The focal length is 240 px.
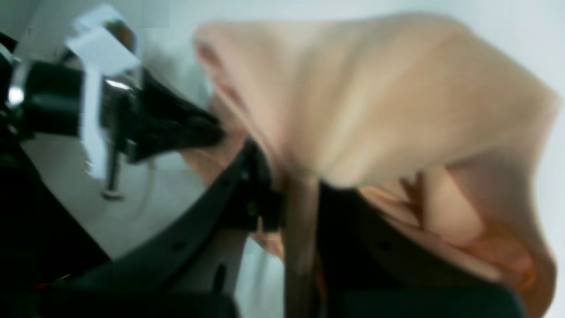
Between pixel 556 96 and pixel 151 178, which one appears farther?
pixel 151 178

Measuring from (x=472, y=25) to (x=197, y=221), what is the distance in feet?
1.011

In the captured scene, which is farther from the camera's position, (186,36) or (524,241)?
(186,36)

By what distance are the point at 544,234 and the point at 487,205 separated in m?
0.044

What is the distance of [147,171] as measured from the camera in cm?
32.3

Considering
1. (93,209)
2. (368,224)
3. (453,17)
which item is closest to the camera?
(368,224)

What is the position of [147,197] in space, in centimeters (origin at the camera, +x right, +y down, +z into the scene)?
(-17.7, 5.0, 31.4)

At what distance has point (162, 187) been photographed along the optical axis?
1.019 feet

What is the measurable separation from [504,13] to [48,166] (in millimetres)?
631

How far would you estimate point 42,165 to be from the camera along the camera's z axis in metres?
0.391

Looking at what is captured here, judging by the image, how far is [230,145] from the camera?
281 mm

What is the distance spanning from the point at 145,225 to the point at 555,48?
47.0 cm

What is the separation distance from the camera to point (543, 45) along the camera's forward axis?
0.215m

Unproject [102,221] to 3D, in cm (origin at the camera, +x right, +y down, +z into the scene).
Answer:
(-24.8, 8.5, 32.9)

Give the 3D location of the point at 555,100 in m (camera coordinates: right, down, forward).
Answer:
(0.229, -0.049, 0.199)

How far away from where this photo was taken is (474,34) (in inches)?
9.07

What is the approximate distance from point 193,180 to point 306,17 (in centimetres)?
24.3

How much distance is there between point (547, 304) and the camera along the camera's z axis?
6.43 inches

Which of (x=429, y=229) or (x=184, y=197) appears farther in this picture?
(x=184, y=197)

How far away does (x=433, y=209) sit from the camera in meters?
0.195

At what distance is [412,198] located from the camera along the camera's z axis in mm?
200

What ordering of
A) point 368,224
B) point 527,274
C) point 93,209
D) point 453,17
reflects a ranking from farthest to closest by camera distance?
point 93,209
point 453,17
point 527,274
point 368,224

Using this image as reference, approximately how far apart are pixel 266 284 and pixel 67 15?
0.591m
